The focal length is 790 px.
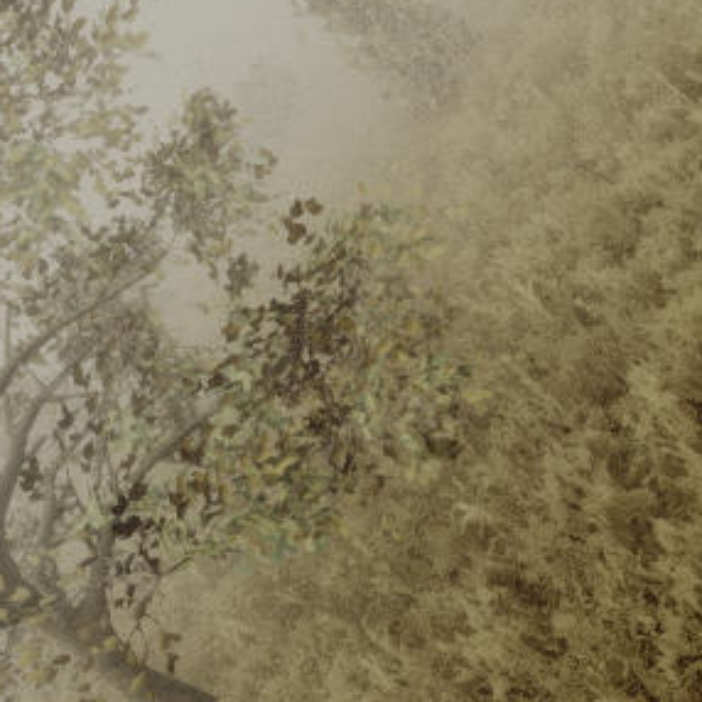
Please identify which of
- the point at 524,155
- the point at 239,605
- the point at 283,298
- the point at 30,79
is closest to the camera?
the point at 30,79

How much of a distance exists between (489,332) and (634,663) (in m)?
3.38

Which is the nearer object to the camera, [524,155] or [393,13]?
[524,155]

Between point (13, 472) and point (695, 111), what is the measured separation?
6.43 metres

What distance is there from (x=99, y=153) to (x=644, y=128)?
453 centimetres

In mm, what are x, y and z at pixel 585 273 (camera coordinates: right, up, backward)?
(1786, 653, -6268)

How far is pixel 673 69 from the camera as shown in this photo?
24.0 ft

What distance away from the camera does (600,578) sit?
4778 millimetres

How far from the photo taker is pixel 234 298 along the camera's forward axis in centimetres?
675

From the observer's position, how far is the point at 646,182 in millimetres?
5992

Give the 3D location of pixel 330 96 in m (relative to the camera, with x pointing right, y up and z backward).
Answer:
(-0.51, 6.32, -18.59)

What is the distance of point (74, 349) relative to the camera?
27.3 ft

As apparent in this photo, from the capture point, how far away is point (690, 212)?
5879 mm

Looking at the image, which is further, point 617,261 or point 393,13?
point 393,13

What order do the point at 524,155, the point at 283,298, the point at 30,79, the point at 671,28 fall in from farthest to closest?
the point at 283,298 > the point at 524,155 > the point at 671,28 > the point at 30,79

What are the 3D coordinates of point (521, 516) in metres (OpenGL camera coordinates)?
(1.09, -1.02, -5.64)

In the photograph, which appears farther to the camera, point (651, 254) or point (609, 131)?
point (609, 131)

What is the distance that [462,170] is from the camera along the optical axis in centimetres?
924

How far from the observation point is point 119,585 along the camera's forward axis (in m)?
11.5

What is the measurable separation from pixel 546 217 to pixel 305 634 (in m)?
4.12

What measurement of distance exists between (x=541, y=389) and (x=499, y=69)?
563cm

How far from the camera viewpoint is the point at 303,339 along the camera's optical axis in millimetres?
5783

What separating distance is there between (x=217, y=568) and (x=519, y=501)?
6017mm
